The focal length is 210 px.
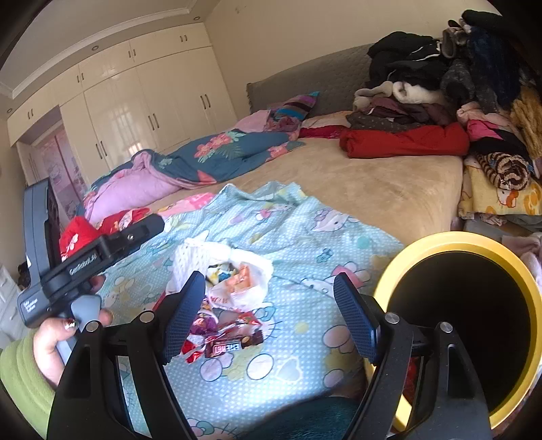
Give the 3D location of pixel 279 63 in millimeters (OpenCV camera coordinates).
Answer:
(105, -1663, 1702)

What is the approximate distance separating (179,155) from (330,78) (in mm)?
1204

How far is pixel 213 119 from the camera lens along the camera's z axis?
8.790ft

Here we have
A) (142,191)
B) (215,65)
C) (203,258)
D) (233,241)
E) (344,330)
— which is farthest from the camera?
(215,65)

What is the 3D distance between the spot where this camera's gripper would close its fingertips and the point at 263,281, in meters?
0.13

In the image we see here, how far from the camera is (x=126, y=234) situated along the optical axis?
0.425 ft

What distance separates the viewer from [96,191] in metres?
0.93

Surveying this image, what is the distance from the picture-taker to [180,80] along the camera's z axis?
218.4cm

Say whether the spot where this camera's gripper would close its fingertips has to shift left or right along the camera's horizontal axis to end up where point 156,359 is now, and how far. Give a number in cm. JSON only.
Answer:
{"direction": "left", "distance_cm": 4.2}

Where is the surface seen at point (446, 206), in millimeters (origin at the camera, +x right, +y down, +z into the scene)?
(467, -42, 401)

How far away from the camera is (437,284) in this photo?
19.7 cm

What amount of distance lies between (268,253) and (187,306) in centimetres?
27.3

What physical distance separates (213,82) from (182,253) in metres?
3.13

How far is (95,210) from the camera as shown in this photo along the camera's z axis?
2.986ft

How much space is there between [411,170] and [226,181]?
0.75 m

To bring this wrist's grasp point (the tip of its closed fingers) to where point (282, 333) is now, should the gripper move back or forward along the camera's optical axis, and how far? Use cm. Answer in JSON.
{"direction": "forward", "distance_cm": 9.3}

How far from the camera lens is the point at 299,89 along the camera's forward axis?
1.50 m

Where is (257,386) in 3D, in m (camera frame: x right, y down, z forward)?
(-0.013, 0.181, 0.176)

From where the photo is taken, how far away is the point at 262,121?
4.376 ft

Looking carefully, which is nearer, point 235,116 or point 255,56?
point 255,56

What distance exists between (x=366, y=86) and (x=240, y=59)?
212.2 centimetres

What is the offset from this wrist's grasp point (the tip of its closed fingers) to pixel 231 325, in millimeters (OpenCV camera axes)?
(-46, 87, 94)

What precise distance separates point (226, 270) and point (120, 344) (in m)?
0.26

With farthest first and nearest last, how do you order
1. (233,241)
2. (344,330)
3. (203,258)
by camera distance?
1. (233,241)
2. (203,258)
3. (344,330)

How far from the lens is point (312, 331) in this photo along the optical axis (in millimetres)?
217

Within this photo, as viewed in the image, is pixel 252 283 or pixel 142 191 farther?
pixel 142 191

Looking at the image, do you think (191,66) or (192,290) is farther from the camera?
(191,66)
